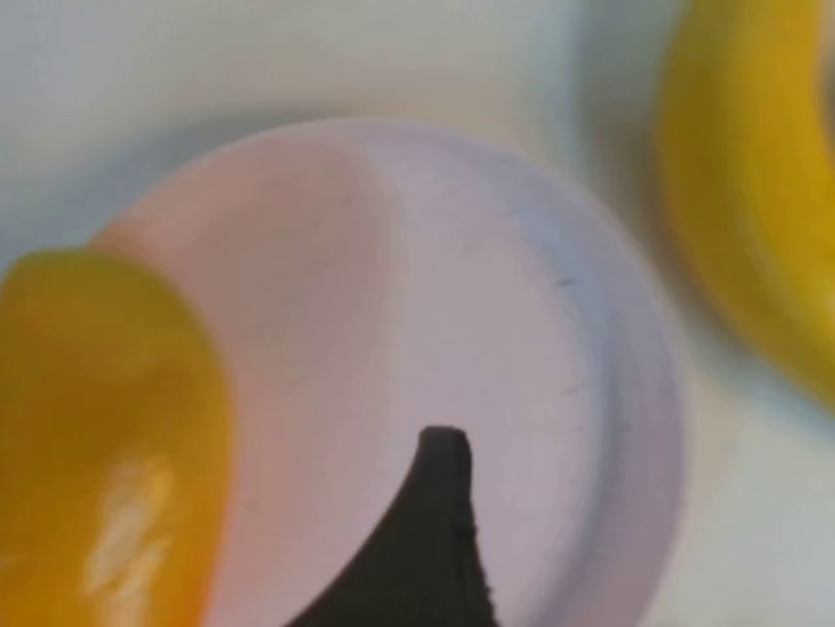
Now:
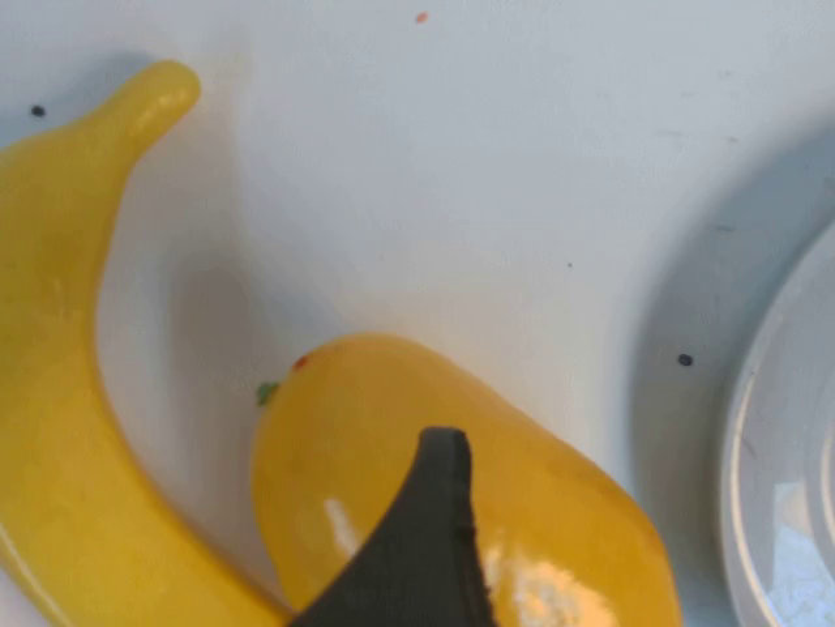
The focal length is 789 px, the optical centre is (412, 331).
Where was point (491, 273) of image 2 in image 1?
out of view
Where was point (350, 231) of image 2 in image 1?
out of view
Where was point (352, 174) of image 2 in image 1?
out of view
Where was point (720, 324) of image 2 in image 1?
out of view
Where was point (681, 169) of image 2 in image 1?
out of view
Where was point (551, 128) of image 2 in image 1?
out of view
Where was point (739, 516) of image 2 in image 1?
out of view
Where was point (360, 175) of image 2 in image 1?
out of view
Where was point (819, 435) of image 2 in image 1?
out of view
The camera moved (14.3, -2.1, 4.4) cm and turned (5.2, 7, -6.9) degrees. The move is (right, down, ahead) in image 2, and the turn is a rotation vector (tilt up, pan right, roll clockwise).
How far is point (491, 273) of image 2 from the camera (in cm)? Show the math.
Match in image 1: out of view, so can't triangulate
Depth ≈ 23.1 cm
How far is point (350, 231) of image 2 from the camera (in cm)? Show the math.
Match in image 1: out of view, so can't triangulate
Depth ≈ 21.5 cm
